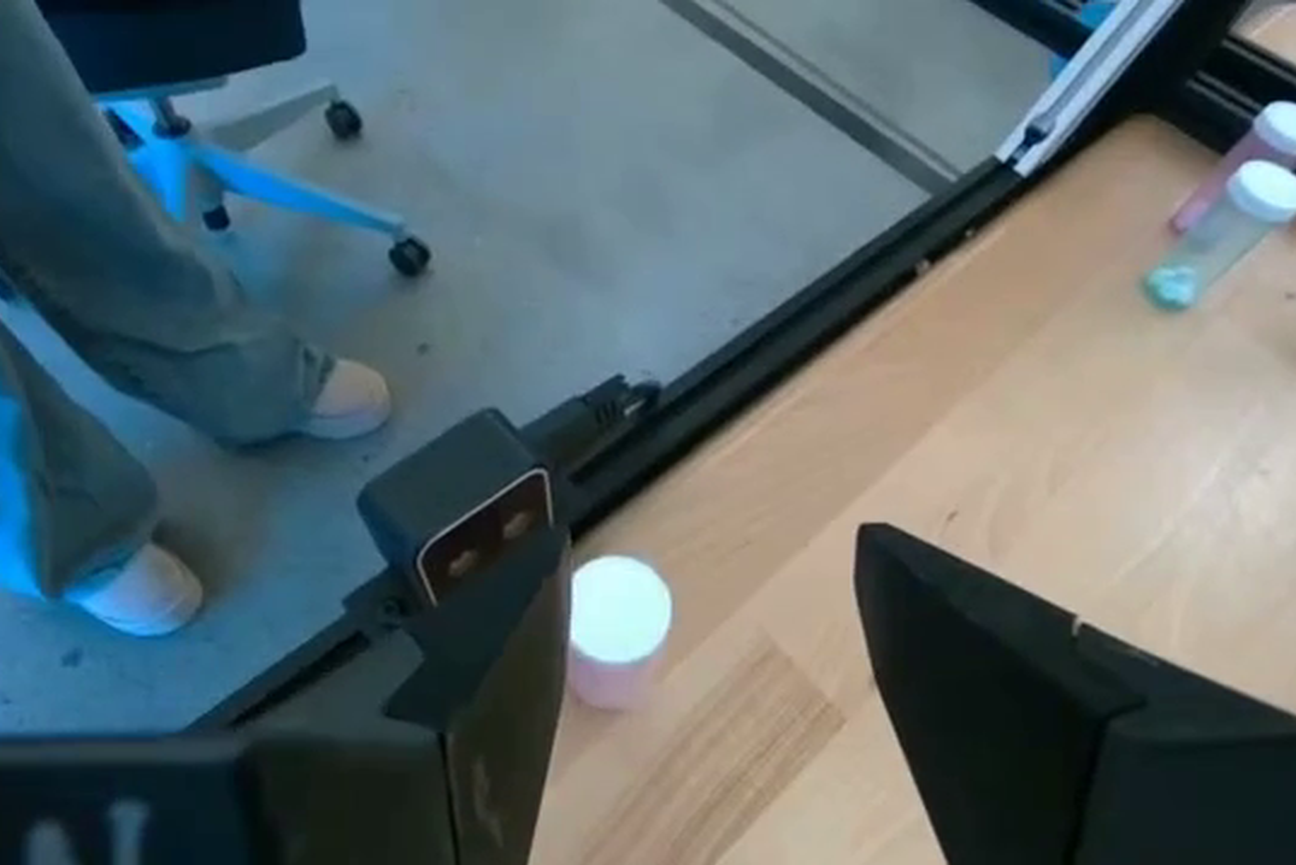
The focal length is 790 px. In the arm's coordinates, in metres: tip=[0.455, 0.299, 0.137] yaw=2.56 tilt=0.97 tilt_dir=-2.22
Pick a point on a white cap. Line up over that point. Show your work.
White cap: pixel (1292, 128)
Going straight down, the gripper lands at: (645, 777)
Offset right in the image ≈ 0.256 m
Offset up in the image ≈ 0.234 m
Image right, in the arm's axes = (cos(yaw), sin(yaw)) = (cos(2.56), sin(2.56)) = (-0.836, 0.549)
Image up, in the arm's axes = (-sin(yaw), cos(yaw)) = (-0.549, -0.836)
Move = offset right × image right + offset up × image up = 0.256 × (-0.836, 0.549) + 0.234 × (-0.549, -0.836) = (-0.342, -0.055) m
Goal = tip + move = (0.455, 0.299) + (-0.342, -0.055) = (0.113, 0.244) m
Length of the move = √((-0.342)² + (-0.055)²) = 0.346 m
Already lined up (within 0.02 m)? 0.346 ≥ 0.02, so no
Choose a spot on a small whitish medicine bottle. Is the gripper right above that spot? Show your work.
Small whitish medicine bottle: pixel (1265, 196)
Going straight down, the gripper lands at: (645, 777)
Offset right in the image ≈ 0.229 m
Offset up in the image ≈ 0.195 m
Image right, in the arm's axes = (cos(yaw), sin(yaw)) = (cos(2.56), sin(2.56)) = (-0.836, 0.549)
Image up, in the arm's axes = (-sin(yaw), cos(yaw)) = (-0.549, -0.836)
Move = offset right × image right + offset up × image up = 0.229 × (-0.836, 0.549) + 0.195 × (-0.549, -0.836) = (-0.298, -0.037) m
Goal = tip + move = (0.455, 0.299) + (-0.298, -0.037) = (0.157, 0.262) m
Length of the move = √((-0.298)² + (-0.037)²) = 0.300 m
Lined up (within 0.02 m)? 0.300 ≥ 0.02, so no
